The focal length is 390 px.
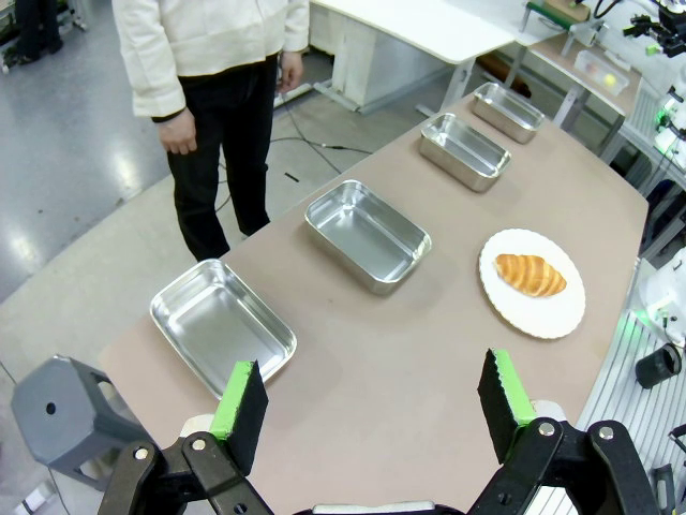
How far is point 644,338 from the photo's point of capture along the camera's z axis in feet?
2.552

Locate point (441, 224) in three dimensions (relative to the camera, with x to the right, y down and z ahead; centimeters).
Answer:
(17.8, -7.0, 68.9)

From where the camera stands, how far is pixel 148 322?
0.509 metres

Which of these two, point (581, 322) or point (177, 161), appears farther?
point (177, 161)

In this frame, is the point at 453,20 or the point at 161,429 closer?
the point at 161,429

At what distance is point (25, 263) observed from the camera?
144.2cm

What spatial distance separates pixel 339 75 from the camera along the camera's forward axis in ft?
7.370

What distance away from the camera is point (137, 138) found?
6.378 ft

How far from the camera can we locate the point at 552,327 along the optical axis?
1.923 feet

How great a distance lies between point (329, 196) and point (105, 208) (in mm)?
1569

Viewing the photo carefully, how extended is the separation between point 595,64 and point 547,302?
1487 millimetres

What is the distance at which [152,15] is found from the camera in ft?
1.823

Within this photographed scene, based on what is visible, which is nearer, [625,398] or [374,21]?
[625,398]

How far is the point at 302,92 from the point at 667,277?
7.212 feet

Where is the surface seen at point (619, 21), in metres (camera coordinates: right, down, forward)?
(1.636, -1.428, 1.548)

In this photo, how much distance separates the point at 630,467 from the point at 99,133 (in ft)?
8.399

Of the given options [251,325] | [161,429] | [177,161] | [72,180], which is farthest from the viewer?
[72,180]

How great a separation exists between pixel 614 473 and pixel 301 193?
73.45 inches

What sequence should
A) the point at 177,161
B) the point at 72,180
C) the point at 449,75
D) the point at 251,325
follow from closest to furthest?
the point at 251,325, the point at 177,161, the point at 72,180, the point at 449,75

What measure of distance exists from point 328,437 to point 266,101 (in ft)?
2.979

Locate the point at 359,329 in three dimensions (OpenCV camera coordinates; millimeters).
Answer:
(24, 96, 557)

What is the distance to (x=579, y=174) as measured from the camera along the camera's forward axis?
857 mm

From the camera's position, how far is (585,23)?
4.526ft
